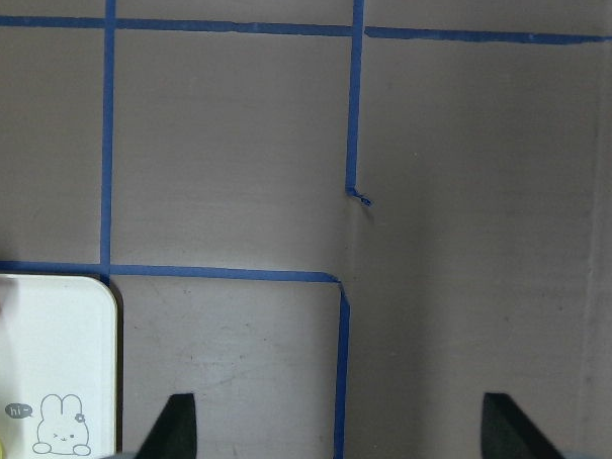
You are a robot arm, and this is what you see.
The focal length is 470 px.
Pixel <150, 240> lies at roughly 466 mm from the camera.
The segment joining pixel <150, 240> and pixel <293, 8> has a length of 266 mm.
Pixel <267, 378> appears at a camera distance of 469 mm.
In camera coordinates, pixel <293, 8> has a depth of 455 mm.
